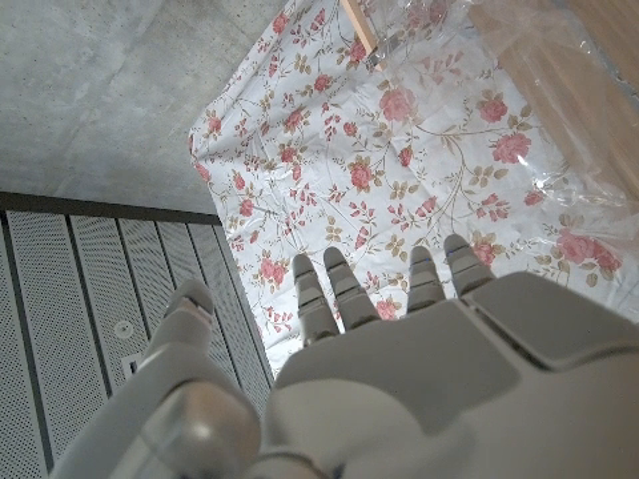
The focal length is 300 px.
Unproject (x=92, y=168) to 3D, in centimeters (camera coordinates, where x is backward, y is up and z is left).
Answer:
(-127.6, 27.6, 96.2)

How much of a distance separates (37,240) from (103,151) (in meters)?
0.410

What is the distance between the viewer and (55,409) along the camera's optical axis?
3.270 ft

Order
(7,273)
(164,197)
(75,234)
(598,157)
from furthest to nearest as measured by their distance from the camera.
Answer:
(164,197), (75,234), (7,273), (598,157)

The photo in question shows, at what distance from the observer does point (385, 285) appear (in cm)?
71.9

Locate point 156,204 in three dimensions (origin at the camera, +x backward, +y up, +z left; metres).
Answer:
(-1.691, 0.181, 0.921)

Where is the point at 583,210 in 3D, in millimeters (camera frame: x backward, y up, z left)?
(-540, 48, -486)

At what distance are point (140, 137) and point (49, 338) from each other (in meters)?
0.774

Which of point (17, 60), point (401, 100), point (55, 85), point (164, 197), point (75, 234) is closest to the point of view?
point (401, 100)

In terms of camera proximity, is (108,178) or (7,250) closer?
(7,250)

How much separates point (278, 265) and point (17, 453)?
3.067ft

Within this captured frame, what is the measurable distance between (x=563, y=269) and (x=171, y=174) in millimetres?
1611

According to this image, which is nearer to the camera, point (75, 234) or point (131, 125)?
point (131, 125)

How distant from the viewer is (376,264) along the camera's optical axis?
29.54 inches

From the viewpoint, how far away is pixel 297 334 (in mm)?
858

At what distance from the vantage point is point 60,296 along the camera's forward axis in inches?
45.82

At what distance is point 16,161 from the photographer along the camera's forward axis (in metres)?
1.095

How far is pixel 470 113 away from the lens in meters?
0.654

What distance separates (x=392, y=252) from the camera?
73.0cm

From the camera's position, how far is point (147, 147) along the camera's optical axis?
51.72 inches

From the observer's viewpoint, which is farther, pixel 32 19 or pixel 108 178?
pixel 108 178

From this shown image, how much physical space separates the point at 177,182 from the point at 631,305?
1760 millimetres

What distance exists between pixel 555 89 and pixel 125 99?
4.108 feet
